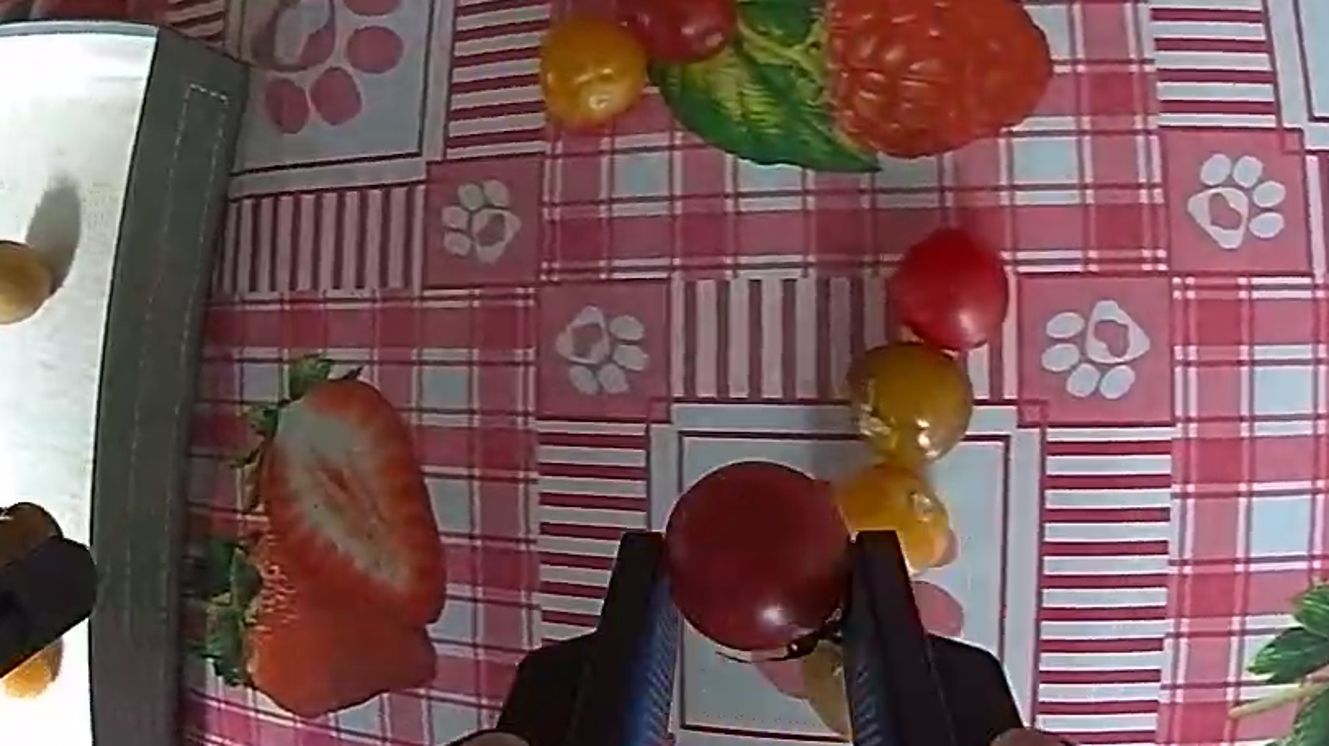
<question>If the robot was trying to centre the red tomato at (945,293), did its aim overshoot to the left?</question>
<answer>yes</answer>
<question>The red tomato at (945,293) lands on which side, right or left, if the image is flipped side-to-side?</question>
<answer>left</answer>
